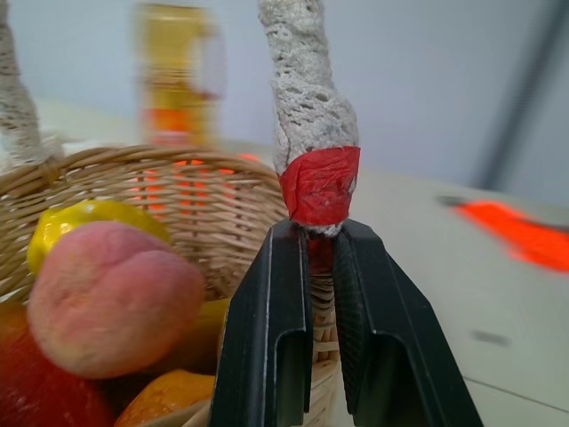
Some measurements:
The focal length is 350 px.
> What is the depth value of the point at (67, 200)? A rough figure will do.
About 8 inches.
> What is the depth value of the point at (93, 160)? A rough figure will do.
About 9 inches.
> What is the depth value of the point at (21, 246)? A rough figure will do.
About 8 inches.
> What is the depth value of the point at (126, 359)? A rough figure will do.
About 5 inches.
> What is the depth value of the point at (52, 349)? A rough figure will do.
About 5 inches.
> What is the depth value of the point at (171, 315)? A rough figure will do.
About 5 inches.
